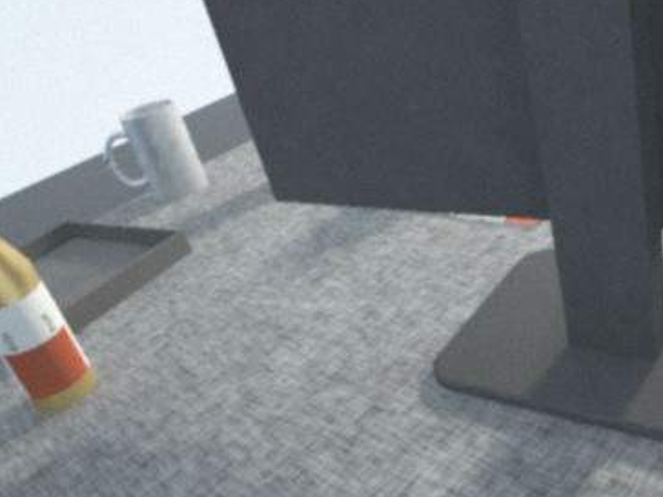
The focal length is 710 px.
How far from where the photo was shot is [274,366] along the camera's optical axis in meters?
0.533

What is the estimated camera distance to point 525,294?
0.501 meters

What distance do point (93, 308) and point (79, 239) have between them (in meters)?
0.235

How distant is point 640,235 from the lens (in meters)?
0.364

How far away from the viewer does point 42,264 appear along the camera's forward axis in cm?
85.7

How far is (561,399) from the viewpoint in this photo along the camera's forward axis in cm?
39.5

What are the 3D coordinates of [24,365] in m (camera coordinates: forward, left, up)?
(0.547, 0.225, -0.087)

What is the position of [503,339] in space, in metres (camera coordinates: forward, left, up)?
(0.462, -0.115, -0.061)

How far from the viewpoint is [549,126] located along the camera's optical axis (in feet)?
1.203

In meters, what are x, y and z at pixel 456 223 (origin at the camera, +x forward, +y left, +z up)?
(0.655, -0.117, 0.024)

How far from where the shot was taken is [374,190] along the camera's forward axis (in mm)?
512

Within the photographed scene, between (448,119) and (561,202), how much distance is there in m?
0.094

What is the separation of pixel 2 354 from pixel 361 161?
0.985 feet

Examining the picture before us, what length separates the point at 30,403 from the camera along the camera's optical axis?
1.942 ft

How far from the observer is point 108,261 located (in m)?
0.809
